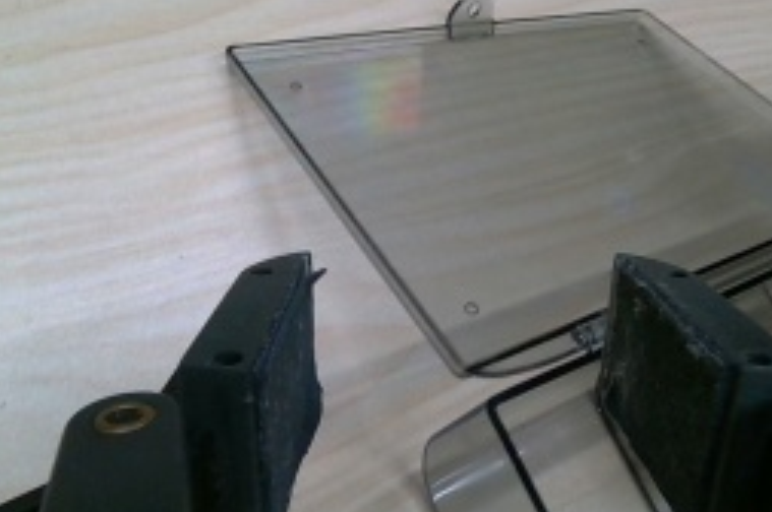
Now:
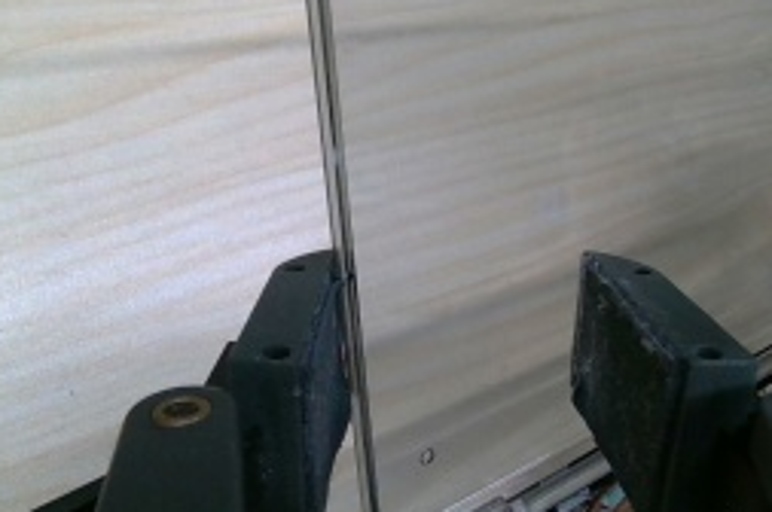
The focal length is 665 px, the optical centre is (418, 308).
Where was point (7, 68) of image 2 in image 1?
out of view
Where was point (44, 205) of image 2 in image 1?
[148, 101]
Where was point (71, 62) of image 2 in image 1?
out of view
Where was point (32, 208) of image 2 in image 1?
[137, 103]
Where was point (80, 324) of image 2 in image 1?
[184, 200]
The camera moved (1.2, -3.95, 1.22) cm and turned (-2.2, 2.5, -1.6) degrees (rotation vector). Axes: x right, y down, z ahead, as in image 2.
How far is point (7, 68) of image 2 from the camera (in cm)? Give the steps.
Same point in image 1: out of view, so can't triangulate
Depth ≈ 16.7 cm
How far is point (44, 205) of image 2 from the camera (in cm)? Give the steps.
Same point in image 1: (148, 101)
Lens distortion: small
With the camera's turn undone = (148, 101) rotated by (2.2, -2.5, 1.6) degrees = (116, 60)
Parallax in y = 60 - 205 = -145 px
Pixels from centre = 60 - 308 = -248 px
Depth = (focal length * move down - pixels from centre * move ahead) / parallax = (665 * (-3.95) - (-248) * 1.22) / (-145) = (-2626.75 - (-302.56)) / (-145) = -2324.19 / (-145) = 16.0 cm
